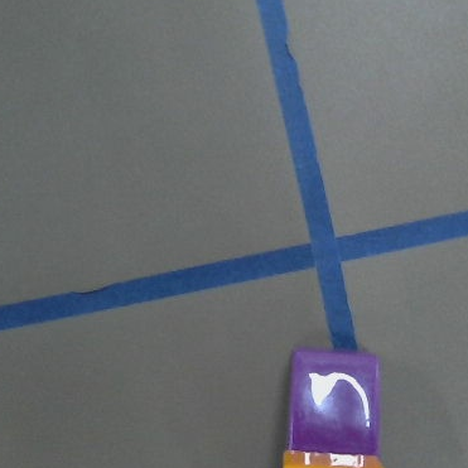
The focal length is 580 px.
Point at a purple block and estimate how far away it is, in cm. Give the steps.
Pixel: (336, 382)
Endpoints: (291, 399), (379, 403)
Size in pixels = √((379 - 291)² + (403 - 399)²) = 88 px
Physical size ≈ 3.1 cm
Depth = focal length × physical size / size in pixels = 580 × 3.1 / 88 = 20.4 cm
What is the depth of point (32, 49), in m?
0.24
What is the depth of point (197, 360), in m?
0.24
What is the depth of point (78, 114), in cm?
24.2
